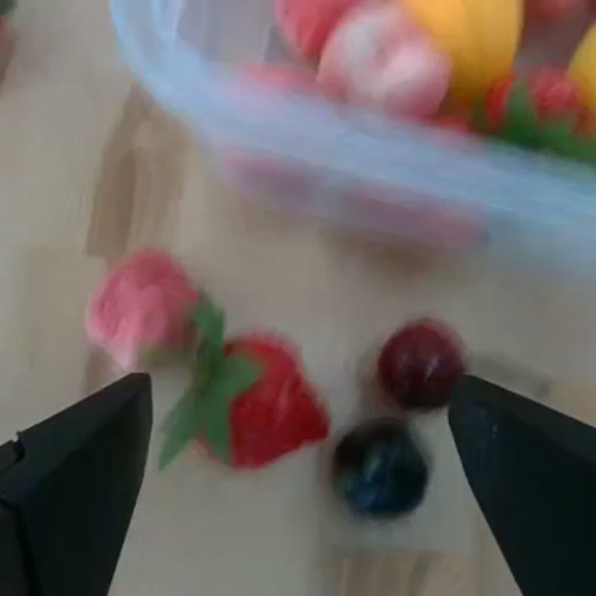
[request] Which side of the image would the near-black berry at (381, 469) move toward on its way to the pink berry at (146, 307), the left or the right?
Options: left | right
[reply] left
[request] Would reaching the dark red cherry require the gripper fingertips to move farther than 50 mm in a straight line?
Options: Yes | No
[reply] No
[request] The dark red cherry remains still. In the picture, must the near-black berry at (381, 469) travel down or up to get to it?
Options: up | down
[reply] up
